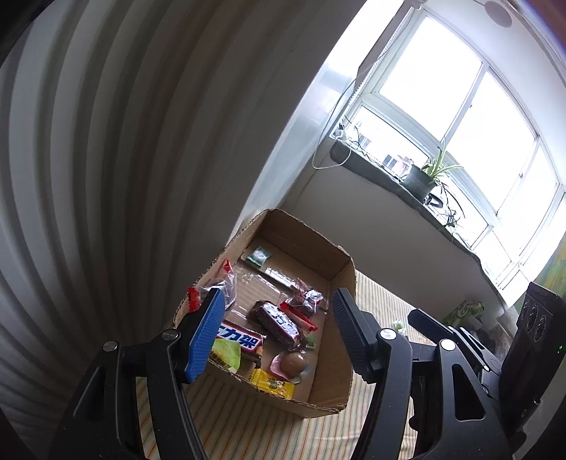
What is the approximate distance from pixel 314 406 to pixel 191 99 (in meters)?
0.28

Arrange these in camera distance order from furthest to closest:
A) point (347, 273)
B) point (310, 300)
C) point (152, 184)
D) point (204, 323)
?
1. point (347, 273)
2. point (310, 300)
3. point (152, 184)
4. point (204, 323)

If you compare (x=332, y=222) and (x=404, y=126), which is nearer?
(x=332, y=222)

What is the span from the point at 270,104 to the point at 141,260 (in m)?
0.28

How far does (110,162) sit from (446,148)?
1.83 meters

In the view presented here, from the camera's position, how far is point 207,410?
0.14 metres

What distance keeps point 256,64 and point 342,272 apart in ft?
1.03

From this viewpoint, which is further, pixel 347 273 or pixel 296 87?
pixel 347 273

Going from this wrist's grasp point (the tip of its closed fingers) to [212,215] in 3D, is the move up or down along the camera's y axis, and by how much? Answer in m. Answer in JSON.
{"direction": "up", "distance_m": 0.055}

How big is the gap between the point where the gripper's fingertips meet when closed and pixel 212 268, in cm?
9.2

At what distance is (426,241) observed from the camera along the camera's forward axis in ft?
2.52

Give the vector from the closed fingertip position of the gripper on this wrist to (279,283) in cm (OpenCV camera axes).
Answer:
(0.2, 3.4, 17.8)

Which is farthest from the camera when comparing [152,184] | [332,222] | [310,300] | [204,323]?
[332,222]

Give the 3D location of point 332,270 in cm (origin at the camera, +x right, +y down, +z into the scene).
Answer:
(9.2, 6.1, 36.2)

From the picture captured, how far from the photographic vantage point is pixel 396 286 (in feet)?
2.92

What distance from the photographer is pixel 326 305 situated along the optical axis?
317 mm

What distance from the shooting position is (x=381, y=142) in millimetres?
1321

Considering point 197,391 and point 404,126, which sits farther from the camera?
point 404,126

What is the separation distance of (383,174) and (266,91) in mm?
712

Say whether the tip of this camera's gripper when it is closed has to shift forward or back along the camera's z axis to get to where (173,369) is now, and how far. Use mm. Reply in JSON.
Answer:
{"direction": "back", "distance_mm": 74}

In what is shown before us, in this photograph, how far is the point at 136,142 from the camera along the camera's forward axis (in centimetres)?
17.4

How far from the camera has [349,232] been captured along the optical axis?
84.9 centimetres

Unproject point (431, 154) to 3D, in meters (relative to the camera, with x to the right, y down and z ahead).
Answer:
(1.108, -0.584, 1.215)

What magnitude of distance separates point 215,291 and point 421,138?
1670 millimetres

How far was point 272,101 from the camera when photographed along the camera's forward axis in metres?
0.14

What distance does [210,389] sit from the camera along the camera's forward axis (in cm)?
15.8

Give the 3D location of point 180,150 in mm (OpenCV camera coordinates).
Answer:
(-97, -84, 188)
